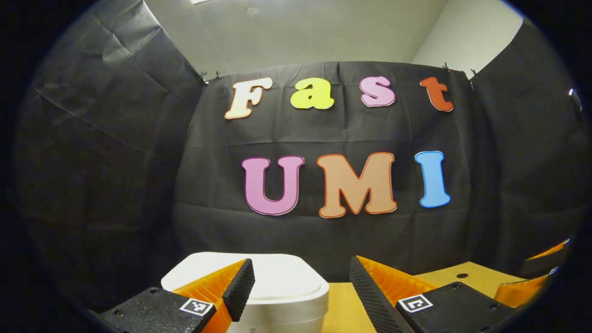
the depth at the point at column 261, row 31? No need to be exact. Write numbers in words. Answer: one hundred fifty-six centimetres
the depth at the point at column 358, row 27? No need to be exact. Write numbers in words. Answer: one hundred fifty centimetres
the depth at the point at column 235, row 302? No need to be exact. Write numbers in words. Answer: nine centimetres
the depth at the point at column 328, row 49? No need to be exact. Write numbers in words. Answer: one hundred eighty-eight centimetres
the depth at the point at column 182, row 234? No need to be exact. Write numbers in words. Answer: eighty-four centimetres
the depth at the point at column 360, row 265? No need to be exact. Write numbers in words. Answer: twelve centimetres
